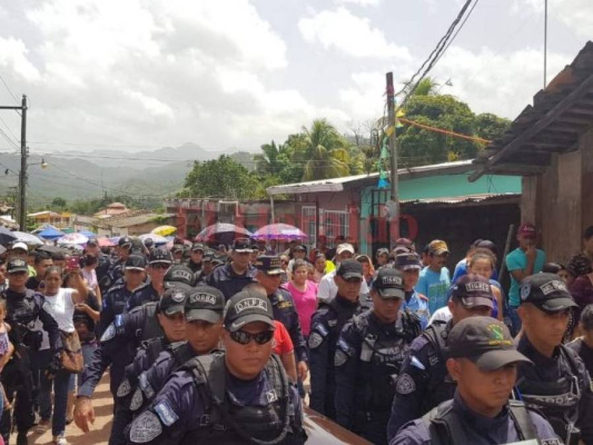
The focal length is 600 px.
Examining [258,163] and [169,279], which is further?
[258,163]

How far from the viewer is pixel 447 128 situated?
102 feet

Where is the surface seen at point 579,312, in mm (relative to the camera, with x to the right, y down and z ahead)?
(2370, 751, 5035)

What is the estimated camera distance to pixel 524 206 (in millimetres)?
8766

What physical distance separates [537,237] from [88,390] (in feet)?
21.2

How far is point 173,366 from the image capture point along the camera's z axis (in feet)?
9.82

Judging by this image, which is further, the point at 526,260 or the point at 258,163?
the point at 258,163

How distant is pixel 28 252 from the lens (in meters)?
9.80

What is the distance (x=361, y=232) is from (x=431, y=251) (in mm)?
11593

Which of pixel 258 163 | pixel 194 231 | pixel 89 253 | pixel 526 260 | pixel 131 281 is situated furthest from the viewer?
pixel 258 163

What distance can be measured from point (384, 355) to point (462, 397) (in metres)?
1.80

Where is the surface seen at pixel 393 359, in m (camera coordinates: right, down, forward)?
(0.63, 0.90, 3.93)

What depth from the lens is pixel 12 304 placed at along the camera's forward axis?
5.74 m

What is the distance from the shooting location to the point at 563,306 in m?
2.97

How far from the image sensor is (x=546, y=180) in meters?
8.33

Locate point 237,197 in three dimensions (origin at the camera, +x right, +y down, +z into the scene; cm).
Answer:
(-389, -166, 3984)

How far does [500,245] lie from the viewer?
12.1 m

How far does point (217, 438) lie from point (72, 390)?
478 centimetres

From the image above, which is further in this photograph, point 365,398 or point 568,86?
point 568,86

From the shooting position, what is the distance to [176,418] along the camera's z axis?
2.36m

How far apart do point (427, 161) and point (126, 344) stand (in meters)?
28.3

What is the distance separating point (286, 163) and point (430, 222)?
27.1 meters

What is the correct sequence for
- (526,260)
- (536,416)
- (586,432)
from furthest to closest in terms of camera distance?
(526,260) > (586,432) > (536,416)
